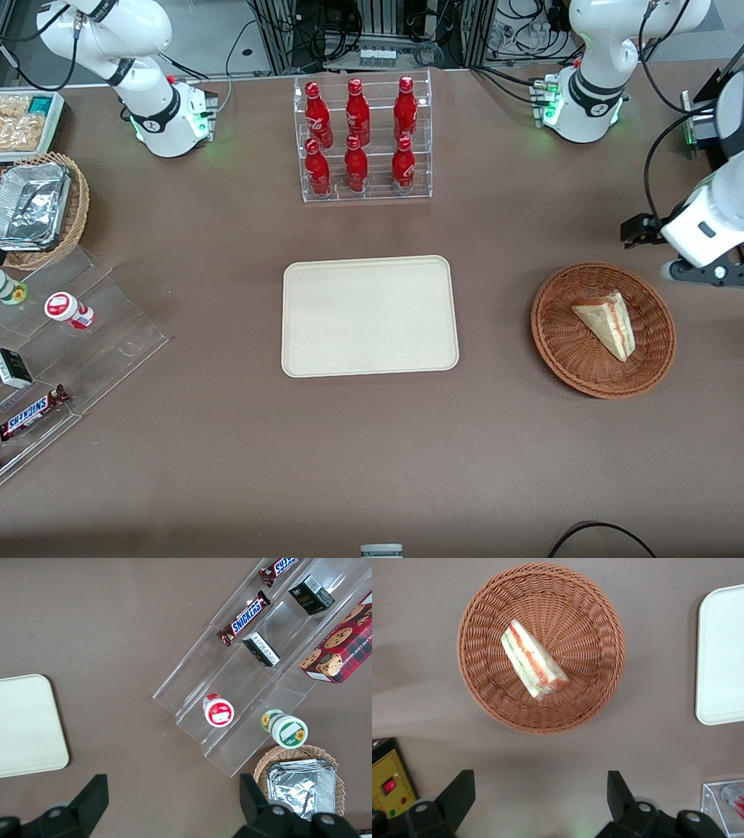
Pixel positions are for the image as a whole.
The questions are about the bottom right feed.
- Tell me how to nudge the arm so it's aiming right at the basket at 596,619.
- It needs 78 mm to the right and 154 mm up.
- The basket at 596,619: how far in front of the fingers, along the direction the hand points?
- Close to 262 mm.
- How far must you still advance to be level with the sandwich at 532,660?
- 202 mm in the pointing direction.
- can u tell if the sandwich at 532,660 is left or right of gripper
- Looks like left.
